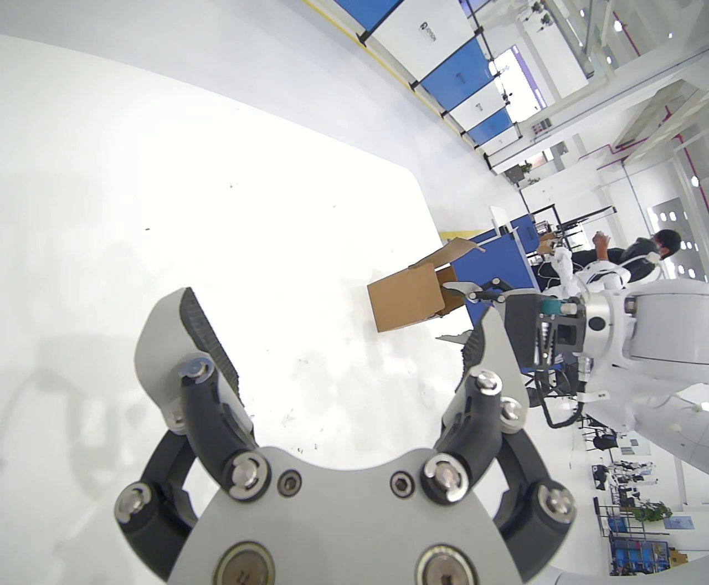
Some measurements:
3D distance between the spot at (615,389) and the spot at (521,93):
6.47 meters
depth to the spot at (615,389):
0.29 meters
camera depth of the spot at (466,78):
3.89 meters
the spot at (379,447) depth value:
0.35 meters
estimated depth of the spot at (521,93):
4.56 meters
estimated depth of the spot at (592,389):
0.29 meters
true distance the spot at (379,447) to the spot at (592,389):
0.26 meters
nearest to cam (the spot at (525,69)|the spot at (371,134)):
the spot at (371,134)
